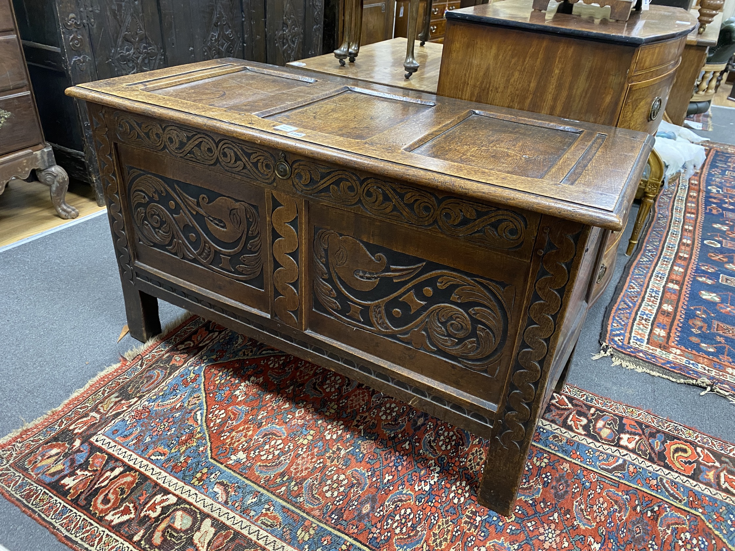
### Find the distance between the coffer panelled lid at (397,133) and the carved claw foot at (58,190). Use a full sentence.
A string stretched from the coffer panelled lid at (397,133) to the carved claw foot at (58,190) would measure 143 cm.

### From the camera's point of view, is the carved claw foot at (58,190) more than 400 cm away?
No.

### Need depth of the coffer panelled lid from the camera. Use a full sentence.
Relative to the camera, the coffer panelled lid sits at a depth of 142 cm.

### Give the 3D distance separating the carved oak coffer at (367,231) and the lid panel at (500,145). Use a full sentence.
Measured in 3D, the distance from the carved oak coffer at (367,231) to the lid panel at (500,145) is 30 cm.

### How much depth separates the lid panel at (500,145) from the spot at pixel (169,20)? Use a full sentence.
The camera's distance to the spot at pixel (169,20) is greater than its distance to the lid panel at (500,145) by 119 cm.

